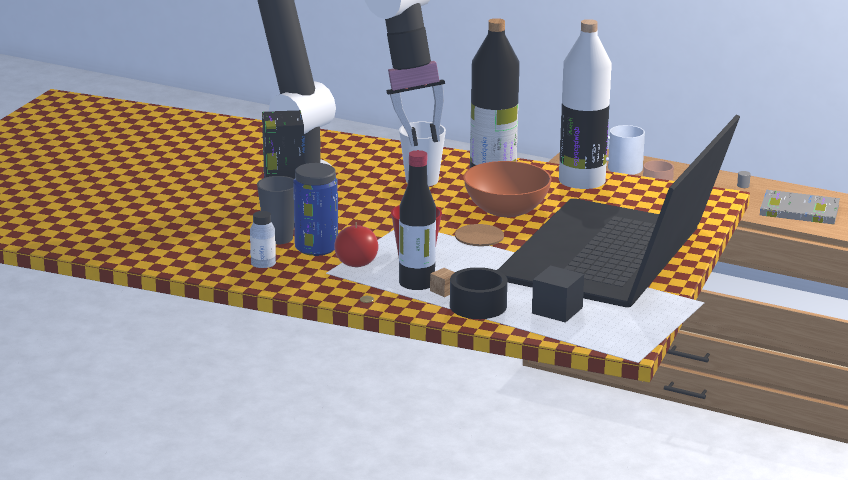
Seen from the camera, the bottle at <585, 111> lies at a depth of 11.3 feet.
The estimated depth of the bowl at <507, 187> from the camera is 11.4 feet.
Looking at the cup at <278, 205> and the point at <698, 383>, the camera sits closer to the cup at <278, 205>.
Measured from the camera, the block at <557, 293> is 9.8 feet away.
